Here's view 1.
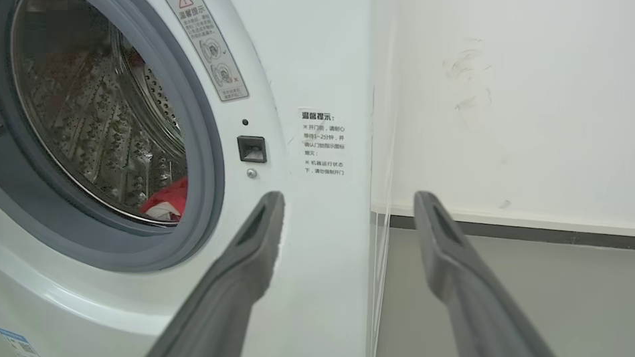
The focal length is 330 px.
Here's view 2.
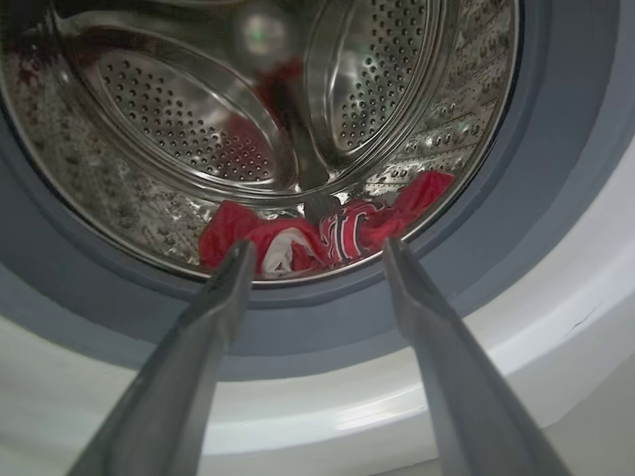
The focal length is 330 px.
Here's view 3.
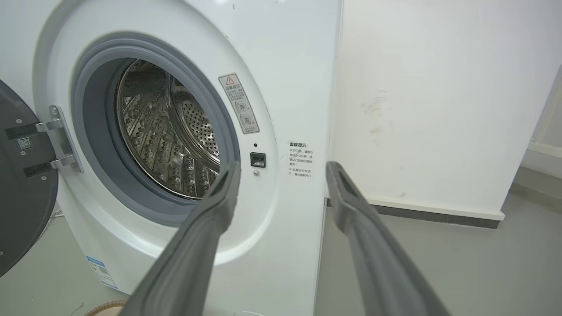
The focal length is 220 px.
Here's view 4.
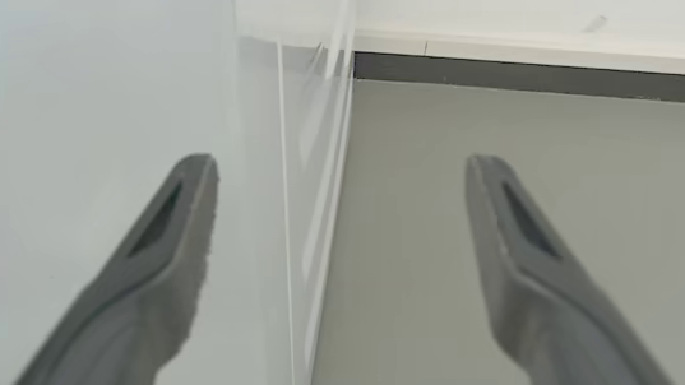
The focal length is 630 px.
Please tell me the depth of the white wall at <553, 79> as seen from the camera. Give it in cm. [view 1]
68.1 cm
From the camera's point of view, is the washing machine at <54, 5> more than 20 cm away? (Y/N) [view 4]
N
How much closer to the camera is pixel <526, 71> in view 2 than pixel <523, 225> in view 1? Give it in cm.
63.9 cm
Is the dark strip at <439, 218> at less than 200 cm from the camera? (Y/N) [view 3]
Y
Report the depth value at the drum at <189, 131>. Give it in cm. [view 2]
50.9 cm
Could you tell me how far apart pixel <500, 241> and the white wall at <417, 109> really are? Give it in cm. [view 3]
58.9 cm
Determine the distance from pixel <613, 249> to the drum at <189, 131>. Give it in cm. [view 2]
52.9 cm
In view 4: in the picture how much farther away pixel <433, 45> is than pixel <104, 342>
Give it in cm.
74.9 cm
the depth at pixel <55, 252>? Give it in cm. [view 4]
24.1 cm
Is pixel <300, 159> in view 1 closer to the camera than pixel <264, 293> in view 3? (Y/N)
Y
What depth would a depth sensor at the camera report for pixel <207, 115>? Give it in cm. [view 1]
27.4 cm
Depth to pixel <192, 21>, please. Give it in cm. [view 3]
26.0 cm
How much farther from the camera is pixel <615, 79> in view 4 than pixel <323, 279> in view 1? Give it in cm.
52.8 cm
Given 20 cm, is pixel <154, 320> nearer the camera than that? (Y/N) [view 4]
Y
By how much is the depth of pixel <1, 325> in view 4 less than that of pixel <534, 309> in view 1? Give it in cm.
36.9 cm
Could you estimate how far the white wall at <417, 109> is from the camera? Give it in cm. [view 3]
75.6 cm
